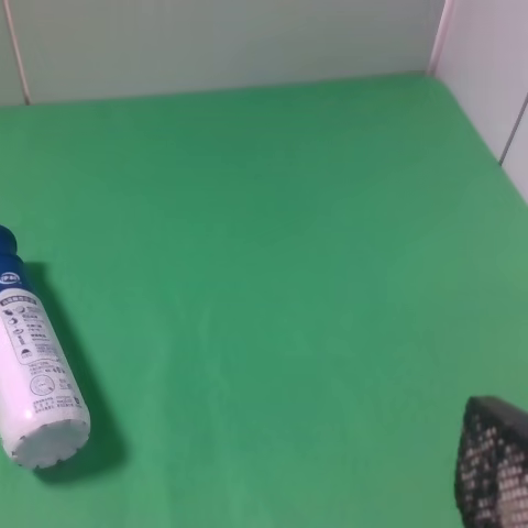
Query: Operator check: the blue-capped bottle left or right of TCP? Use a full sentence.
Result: The lateral correction needed for the blue-capped bottle is to the left.
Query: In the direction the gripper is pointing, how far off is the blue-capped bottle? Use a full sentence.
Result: Along where the gripper points, the separation between its tips and the blue-capped bottle is 24.9 cm.
